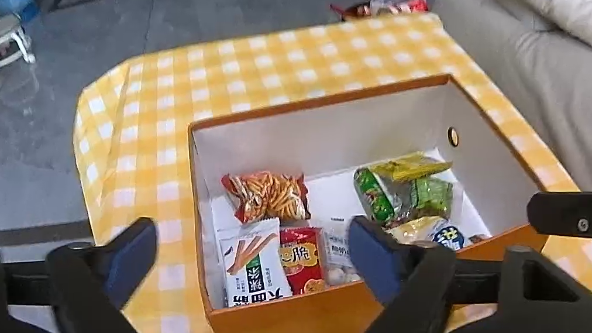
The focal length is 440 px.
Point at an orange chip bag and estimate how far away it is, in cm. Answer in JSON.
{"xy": [265, 194], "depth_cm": 43.4}
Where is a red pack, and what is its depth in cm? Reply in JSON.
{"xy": [301, 258], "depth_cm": 39.8}
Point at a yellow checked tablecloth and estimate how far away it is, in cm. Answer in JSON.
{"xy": [281, 63], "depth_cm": 71.6}
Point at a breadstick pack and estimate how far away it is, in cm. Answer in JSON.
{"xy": [253, 263], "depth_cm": 38.7}
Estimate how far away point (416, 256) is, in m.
0.10
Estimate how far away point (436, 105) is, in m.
0.47
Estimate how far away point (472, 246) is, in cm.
28.1
